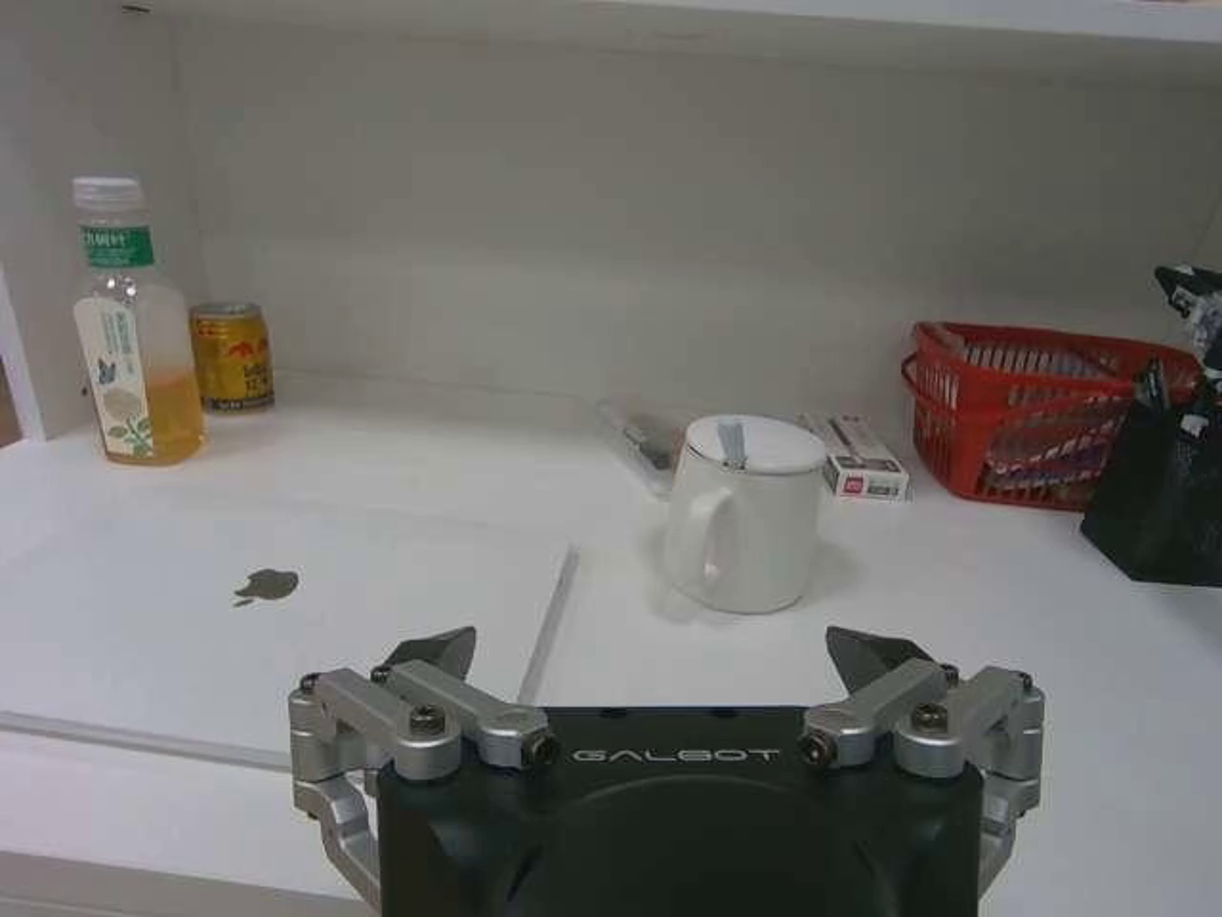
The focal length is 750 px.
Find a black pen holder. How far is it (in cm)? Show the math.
Pixel: (1156, 507)
Opposite edges: (1149, 579), (1160, 412)
Span in pixels = √((1160 − 1149)² + (579 − 412)²) = 167 px
Real span ≈ 11.6 cm
Depth = focal length × real span / span in pixels = 750 × 11.6 / 167 = 52.1 cm
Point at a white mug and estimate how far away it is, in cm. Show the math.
Pixel: (745, 497)
Opposite edges: (731, 609), (757, 418)
Span in pixels = √((757 − 731)² + (609 − 418)²) = 193 px
Real span ≈ 11.7 cm
Depth = focal length × real span / span in pixels = 750 × 11.7 / 193 = 45.5 cm
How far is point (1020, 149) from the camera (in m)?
0.66
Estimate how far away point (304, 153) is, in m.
0.72
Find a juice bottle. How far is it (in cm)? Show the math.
Pixel: (128, 310)
Opposite edges: (110, 179), (153, 462)
Span in pixels = √((153 − 110)² + (462 − 179)²) = 286 px
Real span ≈ 20.0 cm
Depth = focal length × real span / span in pixels = 750 × 20.0 / 286 = 52.4 cm
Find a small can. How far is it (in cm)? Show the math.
Pixel: (231, 344)
Opposite edges: (225, 302), (240, 408)
Span in pixels = √((240 − 225)² + (408 − 302)²) = 107 px
Real span ≈ 9.4 cm
Depth = focal length × real span / span in pixels = 750 × 9.4 / 107 = 65.9 cm
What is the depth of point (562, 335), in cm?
76.9
